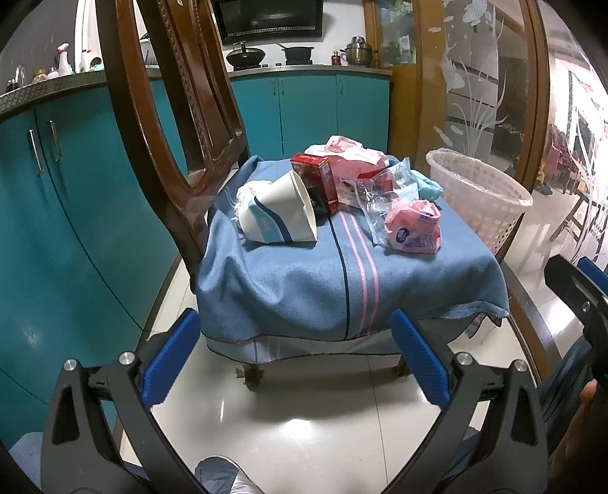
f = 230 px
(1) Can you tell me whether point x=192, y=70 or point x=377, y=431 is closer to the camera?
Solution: point x=192, y=70
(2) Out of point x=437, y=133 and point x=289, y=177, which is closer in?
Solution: point x=289, y=177
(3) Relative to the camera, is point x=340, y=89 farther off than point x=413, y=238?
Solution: yes
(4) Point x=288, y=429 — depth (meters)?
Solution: 0.425
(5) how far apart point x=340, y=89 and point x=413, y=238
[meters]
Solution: 1.600
